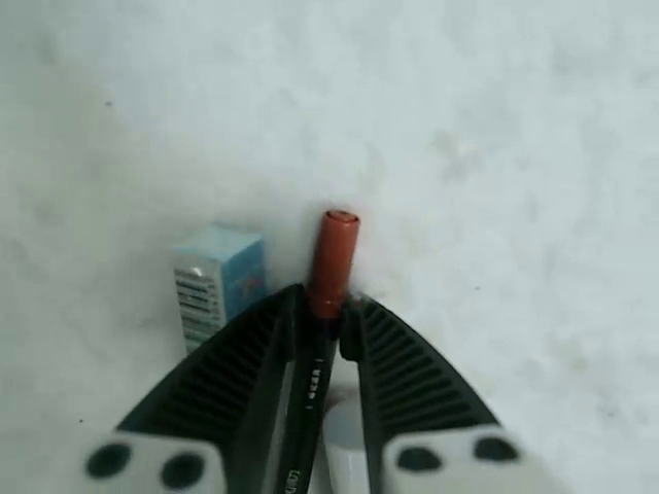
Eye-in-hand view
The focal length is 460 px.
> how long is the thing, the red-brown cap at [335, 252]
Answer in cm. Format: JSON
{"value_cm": 3.2}
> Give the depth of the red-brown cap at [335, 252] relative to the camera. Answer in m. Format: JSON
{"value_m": 0.134}
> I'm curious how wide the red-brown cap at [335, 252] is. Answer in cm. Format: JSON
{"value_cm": 1.1}
